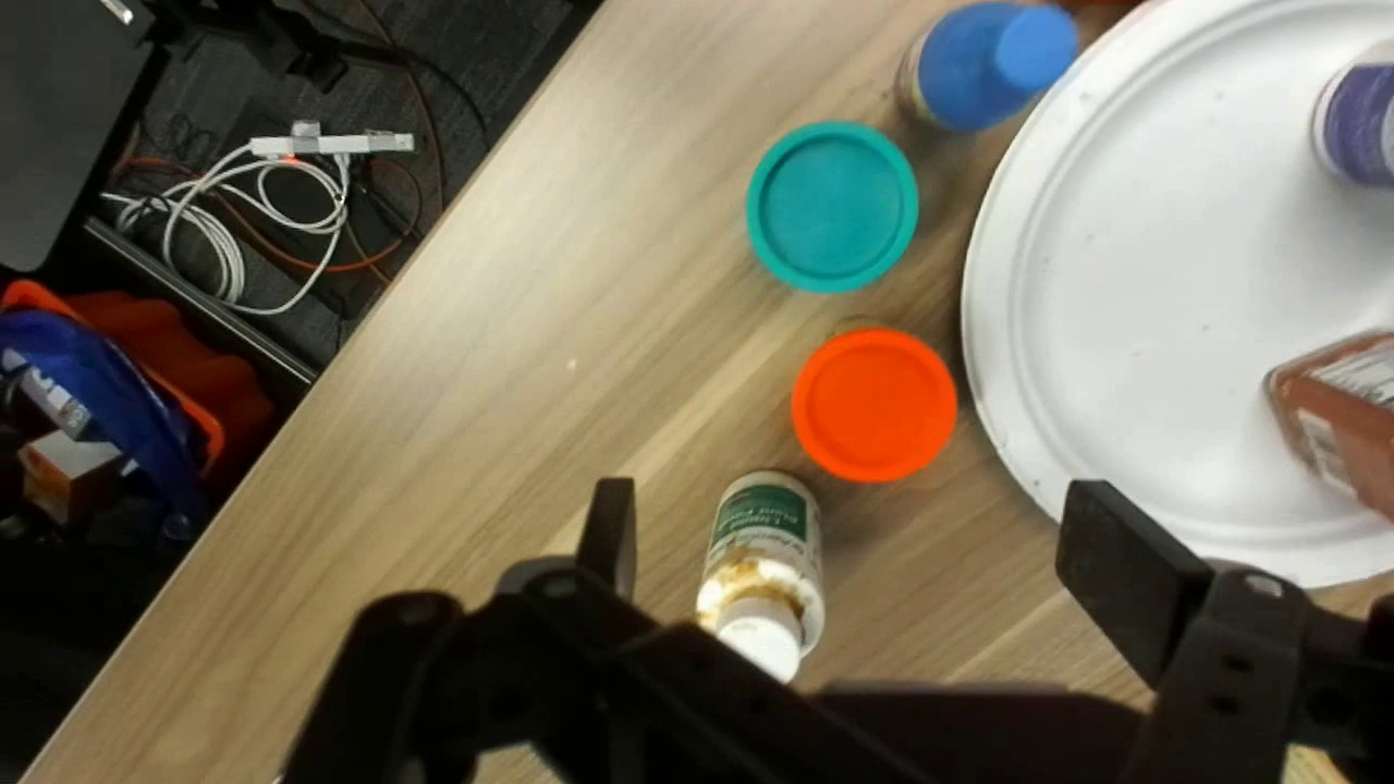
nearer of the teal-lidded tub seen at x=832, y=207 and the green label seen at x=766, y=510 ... teal-lidded tub
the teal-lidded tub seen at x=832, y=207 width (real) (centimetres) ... 5.0
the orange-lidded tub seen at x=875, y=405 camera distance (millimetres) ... 258
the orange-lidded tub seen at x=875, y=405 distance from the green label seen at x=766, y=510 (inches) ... 2.3
